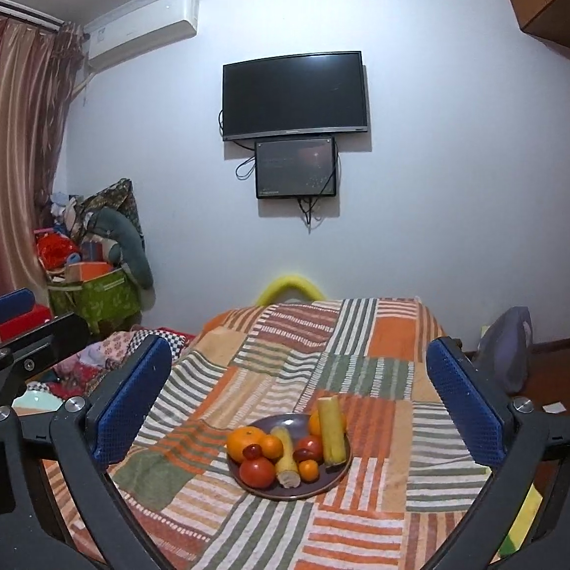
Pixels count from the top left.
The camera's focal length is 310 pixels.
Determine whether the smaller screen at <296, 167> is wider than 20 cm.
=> yes
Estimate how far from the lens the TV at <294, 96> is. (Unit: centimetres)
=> Depth: 135.2 cm.
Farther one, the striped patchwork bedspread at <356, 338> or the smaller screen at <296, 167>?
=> The smaller screen.
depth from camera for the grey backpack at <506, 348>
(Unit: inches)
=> I'd say 47.4 in.
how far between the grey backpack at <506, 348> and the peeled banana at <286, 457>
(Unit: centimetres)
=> The distance is about 135.3 cm.
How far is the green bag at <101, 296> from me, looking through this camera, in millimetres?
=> Roughly 1406 mm from the viewpoint.
